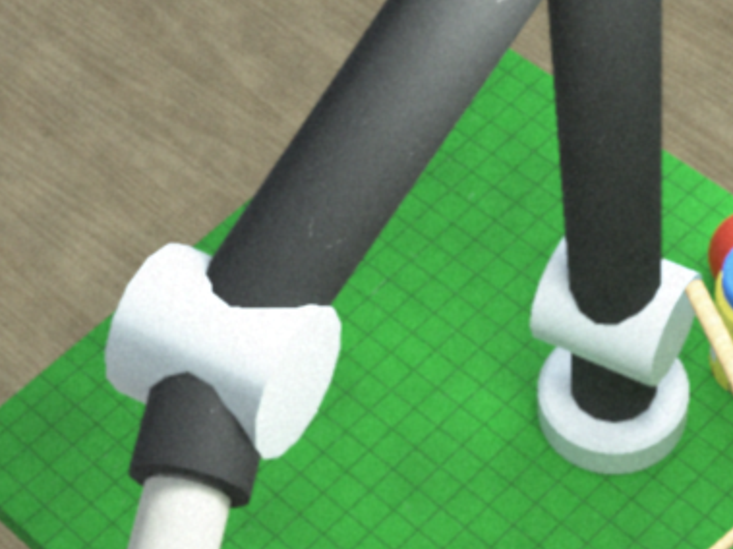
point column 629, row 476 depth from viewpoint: 143 centimeters
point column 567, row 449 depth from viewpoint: 142 centimeters
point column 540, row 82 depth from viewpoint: 164 centimeters
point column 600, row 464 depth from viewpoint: 142 centimeters
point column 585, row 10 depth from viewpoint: 105 centimeters
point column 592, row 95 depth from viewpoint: 111 centimeters
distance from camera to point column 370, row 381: 149 centimeters
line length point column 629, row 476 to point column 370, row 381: 20 centimeters
